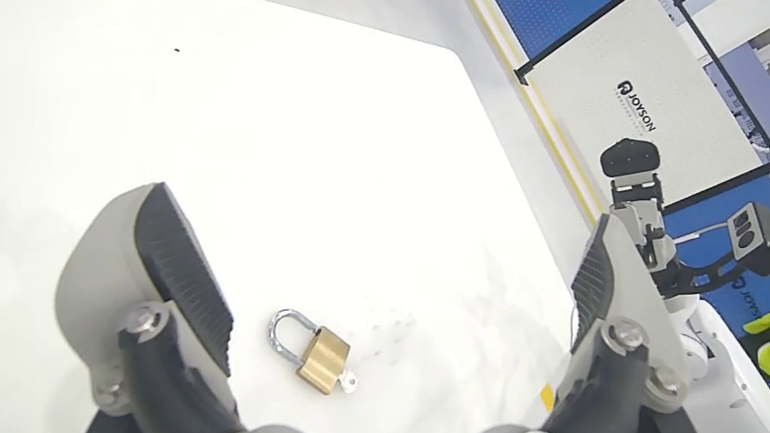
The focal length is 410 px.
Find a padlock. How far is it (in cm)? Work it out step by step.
Location: (320, 367)
Endpoints: (298, 375), (330, 329)
Size in pixels = √((330 - 298)² + (375 - 329)²) = 56 px
Real size ≈ 4.5 cm
Depth = focal length · real size / size in pixels = 410 · 4.5 / 56 = 32.9 cm
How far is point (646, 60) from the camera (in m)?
2.716
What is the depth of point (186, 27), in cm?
38.7
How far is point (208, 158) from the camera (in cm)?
35.1
